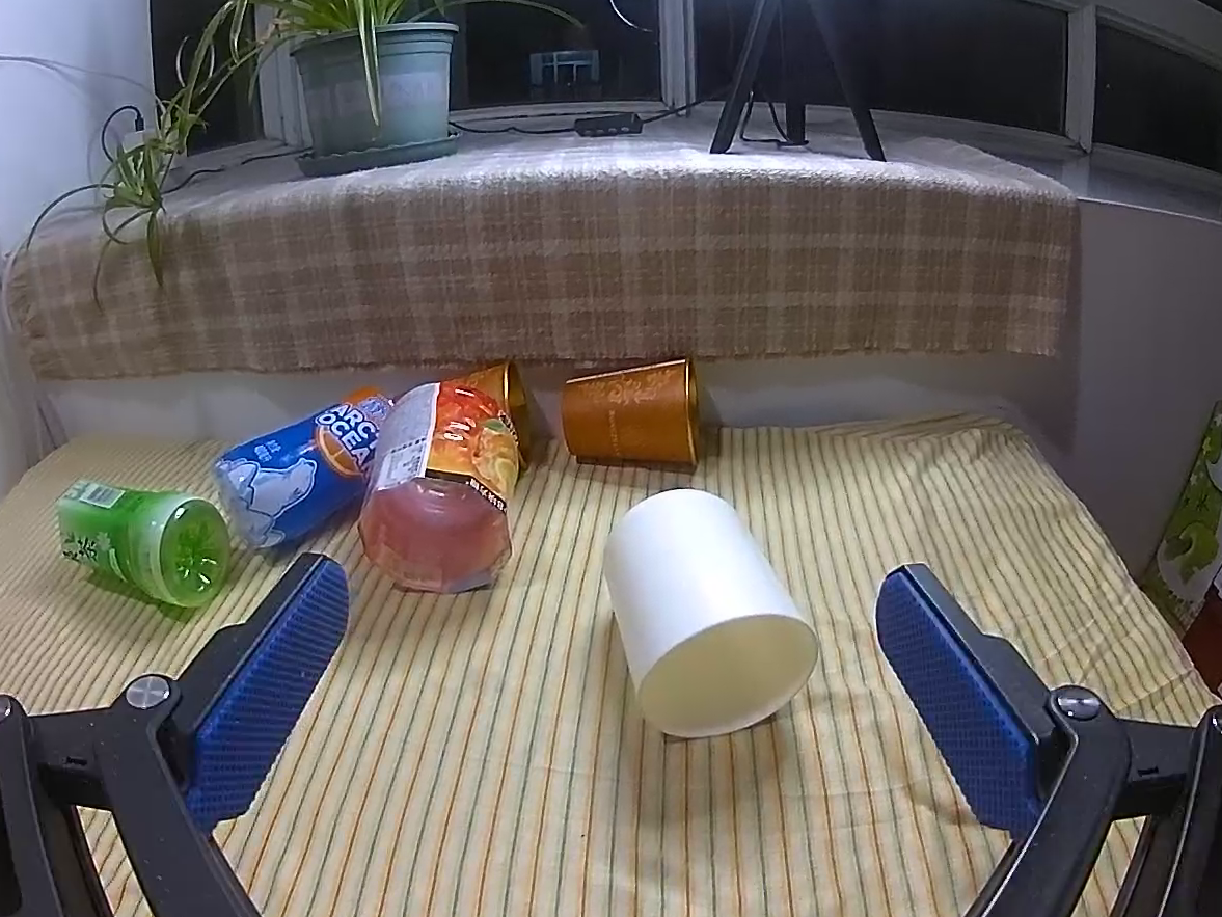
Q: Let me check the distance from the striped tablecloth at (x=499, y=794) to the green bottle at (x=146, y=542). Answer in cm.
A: approx. 23.0 centimeters
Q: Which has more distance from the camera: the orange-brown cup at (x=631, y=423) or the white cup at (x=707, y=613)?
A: the orange-brown cup
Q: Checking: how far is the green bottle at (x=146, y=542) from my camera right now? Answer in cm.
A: approx. 27.7 centimeters
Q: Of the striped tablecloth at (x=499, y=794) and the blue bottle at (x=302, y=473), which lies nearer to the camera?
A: the striped tablecloth
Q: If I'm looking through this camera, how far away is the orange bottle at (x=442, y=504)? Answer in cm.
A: approx. 30.1 centimeters
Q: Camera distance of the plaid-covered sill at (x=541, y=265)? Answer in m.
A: approx. 0.422 meters
